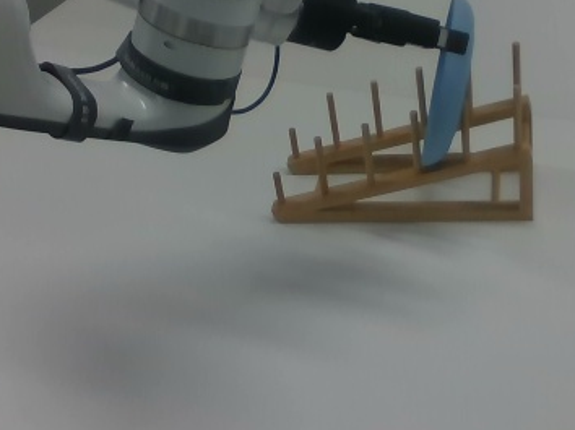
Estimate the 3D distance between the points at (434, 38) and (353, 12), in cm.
7.9
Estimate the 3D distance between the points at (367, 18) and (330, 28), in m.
0.037
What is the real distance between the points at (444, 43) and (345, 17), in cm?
10.0
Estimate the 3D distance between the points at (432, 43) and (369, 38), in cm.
6.5
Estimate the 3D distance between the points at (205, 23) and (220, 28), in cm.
1.3
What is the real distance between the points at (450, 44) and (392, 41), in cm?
5.6
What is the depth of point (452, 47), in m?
0.945
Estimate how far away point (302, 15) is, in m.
0.922
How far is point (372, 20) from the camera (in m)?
0.916
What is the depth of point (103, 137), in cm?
77.5
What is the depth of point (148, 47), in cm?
79.0
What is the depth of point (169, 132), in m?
0.808
